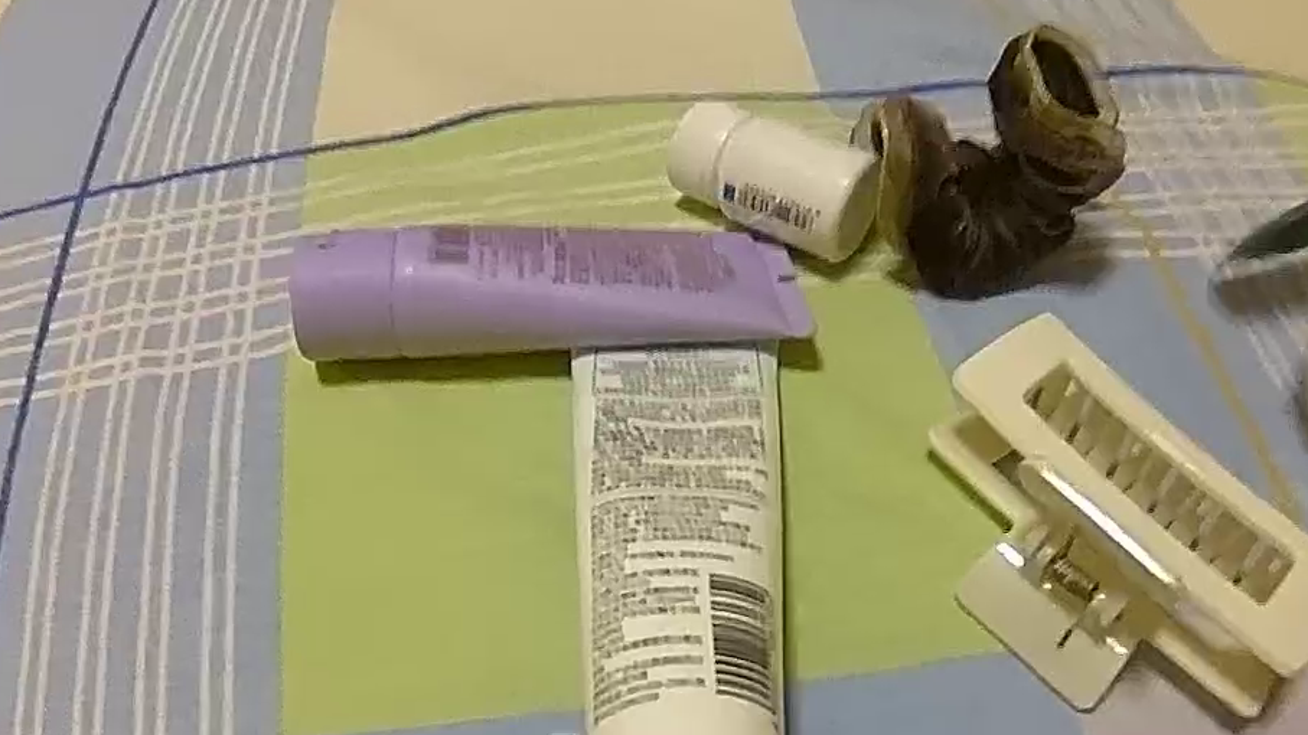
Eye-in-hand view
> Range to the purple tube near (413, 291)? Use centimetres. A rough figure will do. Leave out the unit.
21
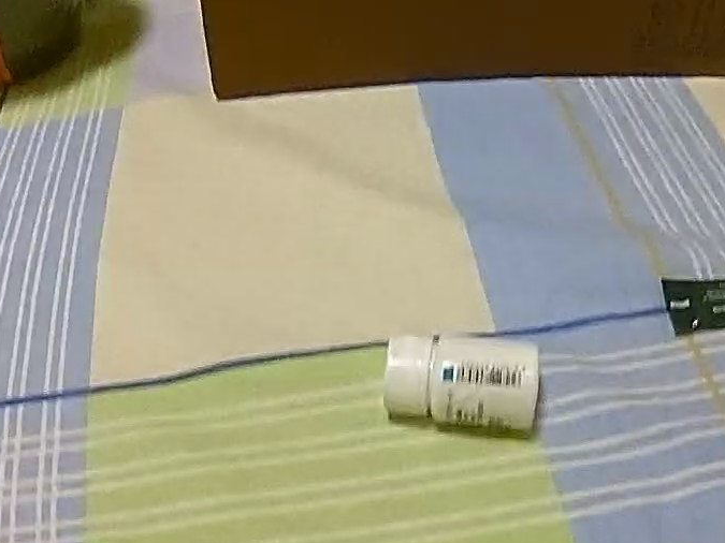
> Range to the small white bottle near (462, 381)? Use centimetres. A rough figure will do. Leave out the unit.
24
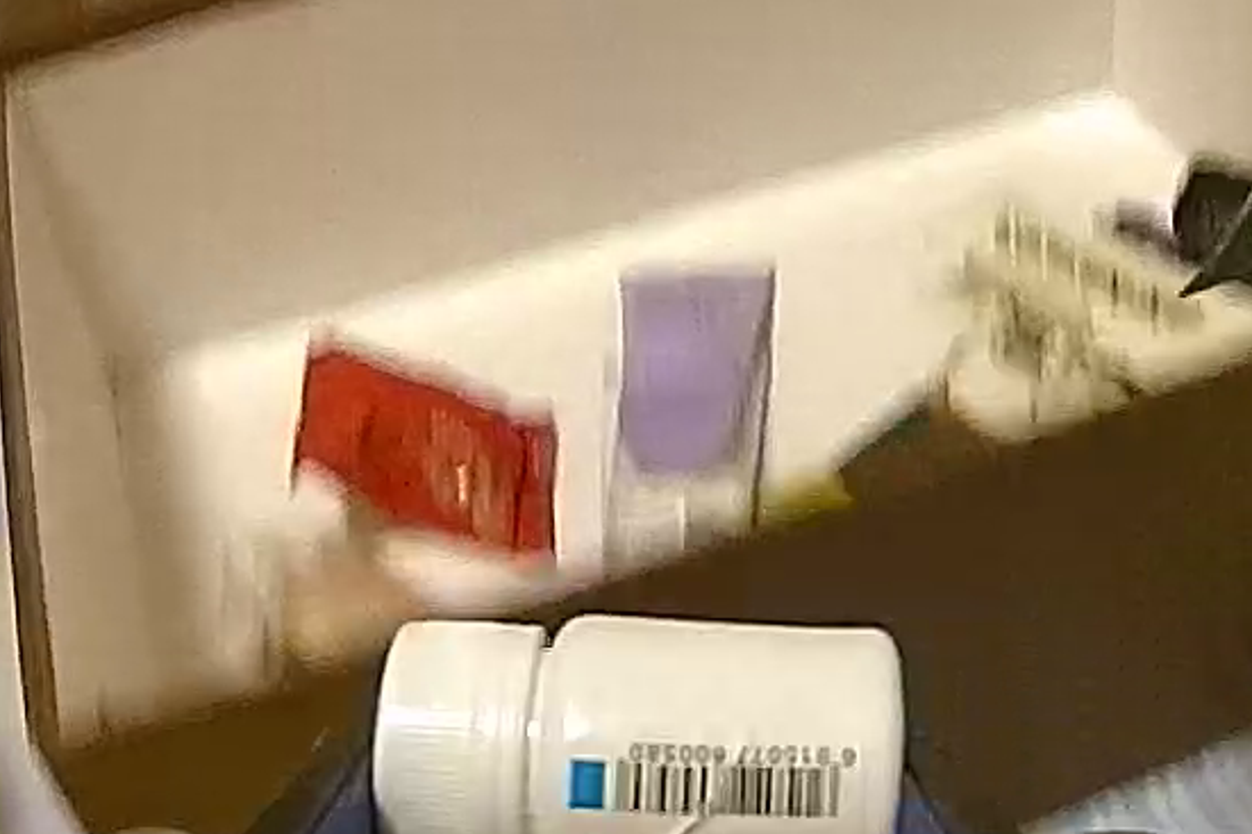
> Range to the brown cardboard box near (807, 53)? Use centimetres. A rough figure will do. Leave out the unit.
50
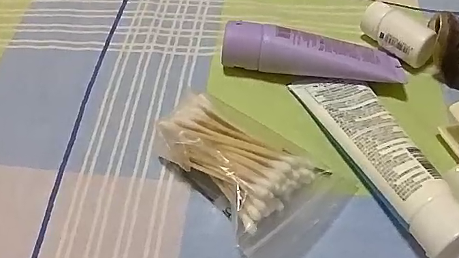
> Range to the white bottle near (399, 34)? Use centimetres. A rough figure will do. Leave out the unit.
31
